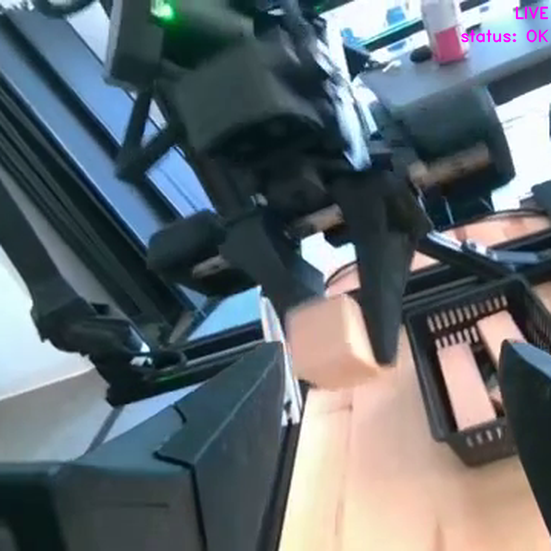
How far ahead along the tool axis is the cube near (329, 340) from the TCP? 8.3 centimetres
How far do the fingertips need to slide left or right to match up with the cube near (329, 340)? 1.9 centimetres left
